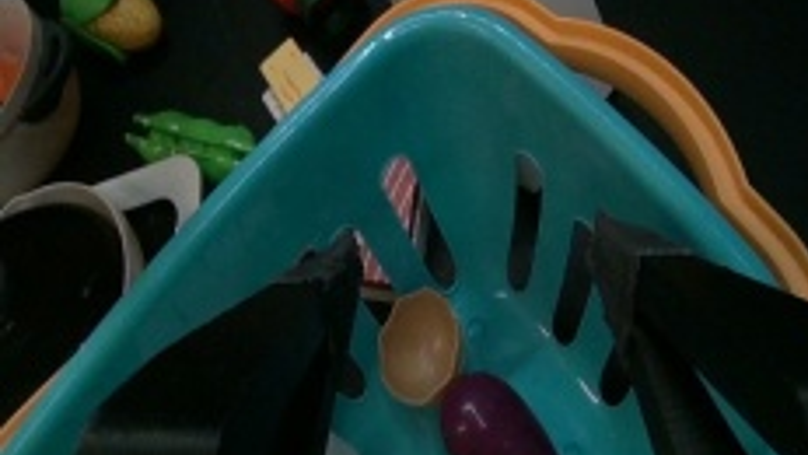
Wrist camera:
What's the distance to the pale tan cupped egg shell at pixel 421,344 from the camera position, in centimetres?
27 centimetres
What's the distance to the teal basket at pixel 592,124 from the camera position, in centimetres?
19 centimetres
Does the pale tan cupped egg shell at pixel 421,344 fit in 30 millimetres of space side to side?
nope
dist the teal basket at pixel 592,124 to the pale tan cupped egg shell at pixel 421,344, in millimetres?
130 millimetres
